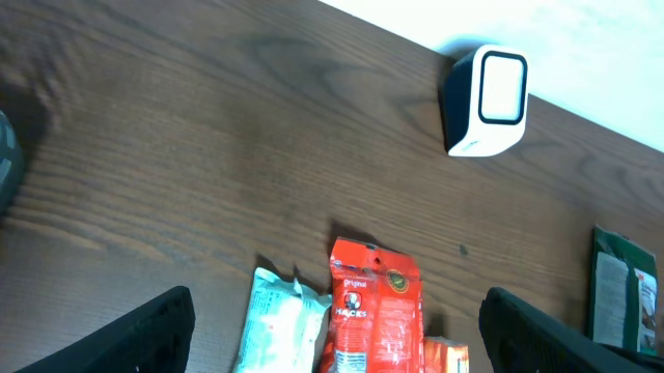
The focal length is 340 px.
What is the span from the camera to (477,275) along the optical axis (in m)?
0.428

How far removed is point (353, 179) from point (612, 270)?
424mm

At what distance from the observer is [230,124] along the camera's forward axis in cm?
36.2

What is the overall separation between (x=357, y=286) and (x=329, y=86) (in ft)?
0.775

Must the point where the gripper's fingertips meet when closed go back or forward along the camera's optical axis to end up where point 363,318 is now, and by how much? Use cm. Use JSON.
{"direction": "forward", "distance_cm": 23.3}

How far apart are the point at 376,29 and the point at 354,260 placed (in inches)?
12.13

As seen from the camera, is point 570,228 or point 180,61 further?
point 570,228

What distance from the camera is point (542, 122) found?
1.716ft

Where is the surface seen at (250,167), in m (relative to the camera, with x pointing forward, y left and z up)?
(0.360, 0.089, 0.021)

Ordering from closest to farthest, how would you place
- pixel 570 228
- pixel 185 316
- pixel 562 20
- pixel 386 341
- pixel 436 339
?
pixel 185 316 → pixel 386 341 → pixel 436 339 → pixel 562 20 → pixel 570 228

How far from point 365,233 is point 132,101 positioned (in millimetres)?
281

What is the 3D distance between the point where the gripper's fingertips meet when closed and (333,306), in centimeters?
25.1

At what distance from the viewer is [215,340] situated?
31.7cm

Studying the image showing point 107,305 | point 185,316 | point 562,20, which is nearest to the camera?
point 185,316

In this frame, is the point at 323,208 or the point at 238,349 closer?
the point at 238,349

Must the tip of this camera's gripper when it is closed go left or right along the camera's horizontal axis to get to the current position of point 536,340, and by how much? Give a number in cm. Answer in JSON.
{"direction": "right", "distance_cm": 4.4}

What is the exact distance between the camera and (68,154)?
0.307 meters

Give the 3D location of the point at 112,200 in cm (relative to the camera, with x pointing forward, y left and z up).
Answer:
(31.1, 20.6, -1.2)

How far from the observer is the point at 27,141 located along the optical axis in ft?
0.980

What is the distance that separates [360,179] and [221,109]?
174 millimetres

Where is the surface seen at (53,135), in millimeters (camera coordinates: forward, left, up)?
(306, 258, 48)

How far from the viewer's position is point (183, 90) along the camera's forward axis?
0.352 meters

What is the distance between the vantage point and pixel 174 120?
1.128ft

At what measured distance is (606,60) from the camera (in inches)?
17.45

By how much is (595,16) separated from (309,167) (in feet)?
1.219

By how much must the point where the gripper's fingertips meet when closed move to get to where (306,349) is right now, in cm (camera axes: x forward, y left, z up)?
(21.8, 2.4, -11.8)

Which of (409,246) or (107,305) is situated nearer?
(107,305)
